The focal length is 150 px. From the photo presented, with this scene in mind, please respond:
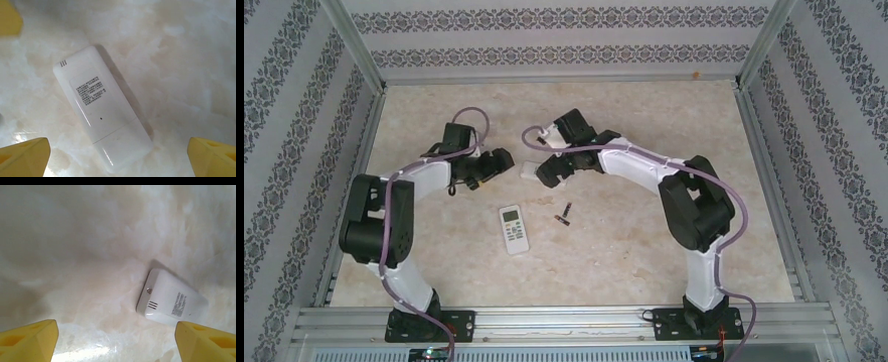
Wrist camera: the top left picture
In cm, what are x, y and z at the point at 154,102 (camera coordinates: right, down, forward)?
(4.1, 1.4, 16.4)

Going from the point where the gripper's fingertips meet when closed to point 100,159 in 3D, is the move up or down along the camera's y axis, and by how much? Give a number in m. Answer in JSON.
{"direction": "down", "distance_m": 0.039}

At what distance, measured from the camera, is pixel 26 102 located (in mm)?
164

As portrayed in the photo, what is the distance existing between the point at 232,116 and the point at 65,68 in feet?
0.630

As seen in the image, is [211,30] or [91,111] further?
[211,30]

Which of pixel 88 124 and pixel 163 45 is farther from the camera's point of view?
pixel 163 45

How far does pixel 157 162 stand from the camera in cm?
15.5

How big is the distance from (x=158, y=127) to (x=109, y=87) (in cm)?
7.0

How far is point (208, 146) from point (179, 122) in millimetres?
88

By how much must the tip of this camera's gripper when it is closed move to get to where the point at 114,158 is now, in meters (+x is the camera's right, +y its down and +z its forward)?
(-0.004, 0.031, 0.048)

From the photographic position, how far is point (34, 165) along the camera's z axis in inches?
3.08

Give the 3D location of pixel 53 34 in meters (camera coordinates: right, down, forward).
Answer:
(-0.080, -0.069, 0.177)

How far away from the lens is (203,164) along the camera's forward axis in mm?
78

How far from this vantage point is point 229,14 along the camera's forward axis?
0.180 meters

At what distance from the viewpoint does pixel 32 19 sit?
0.589ft

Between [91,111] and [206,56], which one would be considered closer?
[91,111]

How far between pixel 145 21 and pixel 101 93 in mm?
107

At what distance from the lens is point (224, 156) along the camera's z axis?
0.218 ft

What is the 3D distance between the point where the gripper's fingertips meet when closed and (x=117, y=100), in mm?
59

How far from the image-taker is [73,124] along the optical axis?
0.527 feet

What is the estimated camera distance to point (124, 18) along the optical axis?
0.179 metres

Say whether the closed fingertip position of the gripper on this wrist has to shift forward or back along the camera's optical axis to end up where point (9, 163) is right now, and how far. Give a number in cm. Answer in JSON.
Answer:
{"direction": "back", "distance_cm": 3.2}

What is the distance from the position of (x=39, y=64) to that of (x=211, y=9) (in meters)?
0.223

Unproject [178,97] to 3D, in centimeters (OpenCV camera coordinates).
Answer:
(6.9, 0.8, 16.5)

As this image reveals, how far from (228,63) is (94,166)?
19.4 cm
